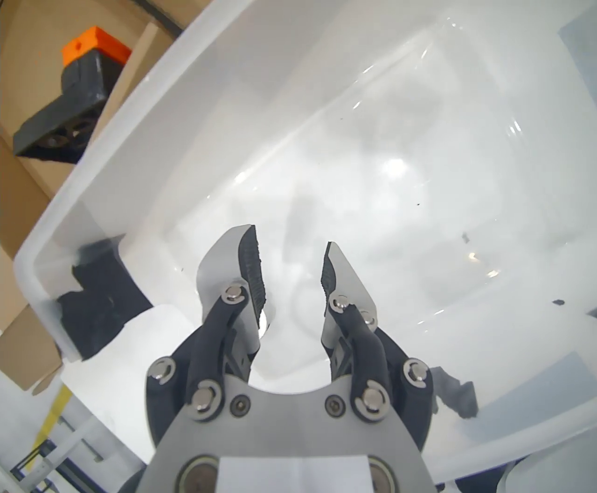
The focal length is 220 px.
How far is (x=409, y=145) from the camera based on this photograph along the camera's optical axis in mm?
144

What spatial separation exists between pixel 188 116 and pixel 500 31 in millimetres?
192

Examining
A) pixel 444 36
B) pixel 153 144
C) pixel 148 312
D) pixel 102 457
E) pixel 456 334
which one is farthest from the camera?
pixel 102 457

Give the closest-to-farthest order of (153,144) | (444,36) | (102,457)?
1. (153,144)
2. (444,36)
3. (102,457)

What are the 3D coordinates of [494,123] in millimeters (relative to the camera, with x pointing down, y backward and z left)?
(-78, -131, -129)

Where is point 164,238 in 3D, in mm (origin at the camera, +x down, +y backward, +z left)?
(-7, -202, 114)

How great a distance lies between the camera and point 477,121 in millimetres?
133

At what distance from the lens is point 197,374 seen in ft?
0.205

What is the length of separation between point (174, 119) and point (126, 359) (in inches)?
11.33

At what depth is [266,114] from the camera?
0.144 meters

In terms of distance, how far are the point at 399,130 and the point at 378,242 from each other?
2.97 inches

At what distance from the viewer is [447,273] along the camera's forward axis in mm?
158

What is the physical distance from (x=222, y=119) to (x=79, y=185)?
72 millimetres

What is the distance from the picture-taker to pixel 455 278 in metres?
0.158

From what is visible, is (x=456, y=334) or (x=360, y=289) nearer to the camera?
(x=360, y=289)

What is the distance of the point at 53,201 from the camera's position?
94 millimetres

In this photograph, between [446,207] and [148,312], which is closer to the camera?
[446,207]

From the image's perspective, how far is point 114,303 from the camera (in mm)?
141

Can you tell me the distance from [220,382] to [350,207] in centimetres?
13.6

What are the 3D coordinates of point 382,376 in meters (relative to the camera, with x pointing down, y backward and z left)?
(0.038, -0.064, -0.027)

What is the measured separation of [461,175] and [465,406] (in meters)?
0.134

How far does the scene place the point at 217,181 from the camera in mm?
174

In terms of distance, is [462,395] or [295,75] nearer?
[462,395]
